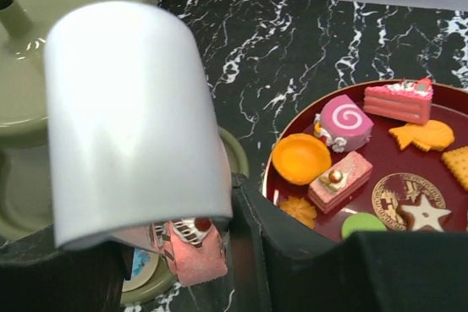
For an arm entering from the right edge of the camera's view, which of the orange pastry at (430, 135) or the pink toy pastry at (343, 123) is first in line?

the orange pastry

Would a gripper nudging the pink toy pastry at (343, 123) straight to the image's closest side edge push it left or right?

right

